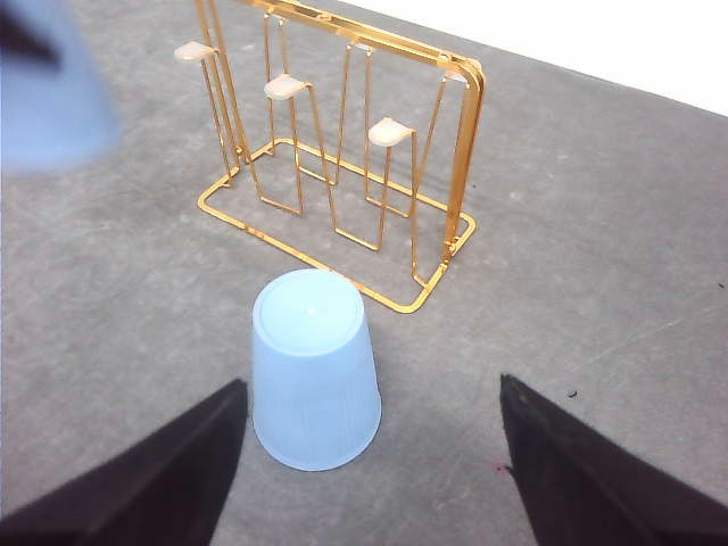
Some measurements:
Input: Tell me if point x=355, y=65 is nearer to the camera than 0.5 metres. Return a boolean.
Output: False
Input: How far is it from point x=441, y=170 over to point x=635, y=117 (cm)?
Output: 25.2 centimetres
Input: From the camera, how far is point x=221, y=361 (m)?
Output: 0.361 metres
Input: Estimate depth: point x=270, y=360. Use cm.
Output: 25.4 centimetres
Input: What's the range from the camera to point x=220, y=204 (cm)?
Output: 46.9 centimetres
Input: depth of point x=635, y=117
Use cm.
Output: 58.9 centimetres
